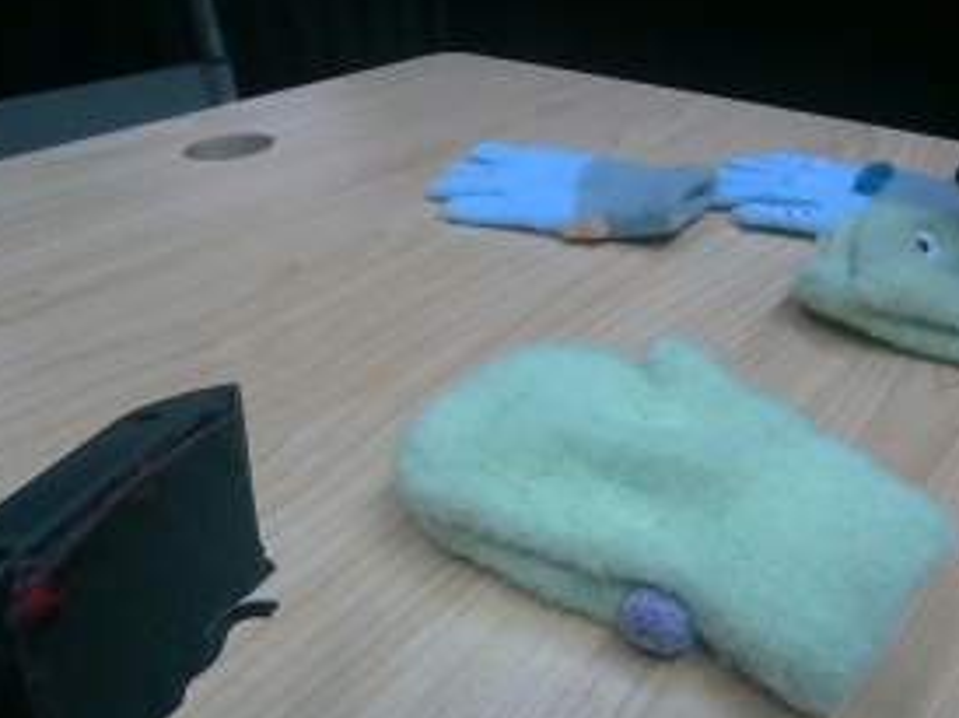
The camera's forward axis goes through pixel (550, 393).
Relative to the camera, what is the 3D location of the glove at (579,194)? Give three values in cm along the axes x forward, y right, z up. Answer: [32.5, 1.3, 8.5]
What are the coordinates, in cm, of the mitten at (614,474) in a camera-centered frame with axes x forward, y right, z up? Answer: [16.3, 1.4, -1.7]
